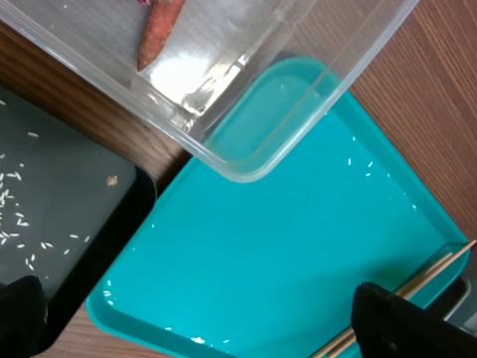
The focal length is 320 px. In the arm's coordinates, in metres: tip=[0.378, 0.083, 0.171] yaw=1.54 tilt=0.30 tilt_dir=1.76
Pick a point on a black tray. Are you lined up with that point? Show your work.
Black tray: pixel (72, 204)
Going straight down, the gripper lands at: (133, 139)
Error right in the image ≈ -0.053 m
Error up in the image ≈ -0.049 m
Image right, in the arm's axes = (cos(yaw), sin(yaw)) = (cos(1.54), sin(1.54)) = (0.031, 1.000)
Image up, in the arm's axes = (-sin(yaw), cos(yaw)) = (-1.000, 0.031)
Move = error right × image right + error up × image up = -0.053 × (0.031, 1.000) + (-0.049) × (-1.000, 0.031) = (0.047, -0.055) m
Target = tip + move = (0.378, 0.083) + (0.047, -0.055) = (0.425, 0.028) m
Distance to move = √(0.047² + (-0.055)²) = 0.072 m
Lined up (within 0.02 m)? 0.072 ≥ 0.02, so no
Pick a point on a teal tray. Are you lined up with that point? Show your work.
Teal tray: pixel (245, 260)
Going straight down, the gripper lands at: (133, 139)
Error right in the image ≈ 0.104 m
Error up in the image ≈ -0.134 m
Image right, in the arm's axes = (cos(yaw), sin(yaw)) = (cos(1.54), sin(1.54)) = (0.031, 1.000)
Image up, in the arm's axes = (-sin(yaw), cos(yaw)) = (-1.000, 0.031)
Move = error right × image right + error up × image up = 0.104 × (0.031, 1.000) + (-0.134) × (-1.000, 0.031) = (0.137, 0.100) m
Target = tip + move = (0.378, 0.083) + (0.137, 0.100) = (0.515, 0.183) m
Distance to move = √(0.137² + 0.100²) = 0.170 m
Lined up (within 0.02 m)? 0.170 ≥ 0.02, so no
